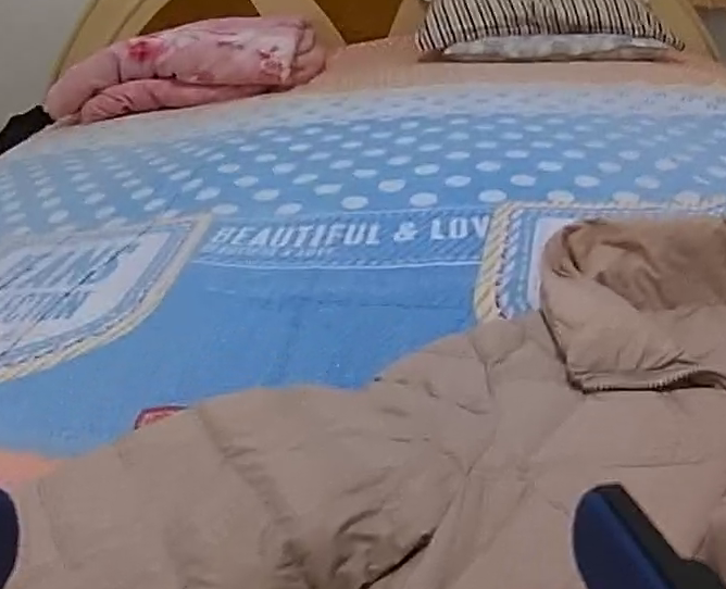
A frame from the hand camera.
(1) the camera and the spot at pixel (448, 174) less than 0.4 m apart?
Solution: nope
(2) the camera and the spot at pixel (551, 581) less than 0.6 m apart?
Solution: yep
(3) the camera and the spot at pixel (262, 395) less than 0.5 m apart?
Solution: yep
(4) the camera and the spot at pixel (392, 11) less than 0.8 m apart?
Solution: nope
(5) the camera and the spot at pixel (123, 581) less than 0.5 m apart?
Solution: yep
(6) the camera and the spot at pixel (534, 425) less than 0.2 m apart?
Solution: nope
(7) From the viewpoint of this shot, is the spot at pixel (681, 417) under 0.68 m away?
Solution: yep
